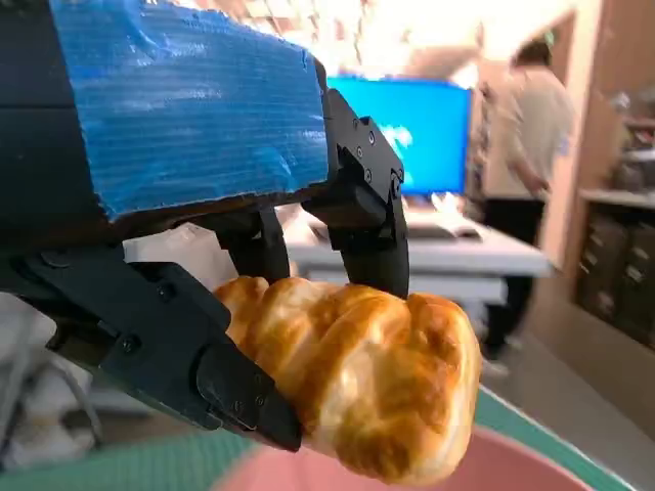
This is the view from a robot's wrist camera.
Prompt: Measure how far the bread at pixel (368, 380) and the pink bowl at pixel (501, 469) are from each other. Use centimetres. Number only.
Response: 15.8

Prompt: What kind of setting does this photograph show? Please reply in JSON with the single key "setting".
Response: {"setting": "indoor workspace"}

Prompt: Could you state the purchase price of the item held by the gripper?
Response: The price of the item cannot be determined from the photograph.

Prompt: Give me the range from the camera to the surface at (544, 356). Use centimetres. Number only.
Response: 206.0

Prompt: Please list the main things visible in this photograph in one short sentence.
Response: The photograph shows a black gripper with blue tape holding a golden-brown bread roll above a pink container, with a blue screen, a white desk and a person in the background.

Prompt: From this vantage point, how far off is the surface at (619, 408) in centimetres? Number only.
Response: 162.8

Prompt: In this image, which is closer: the pink bowl at pixel (501, 469) or the bread at pixel (368, 380)?
Response: bread

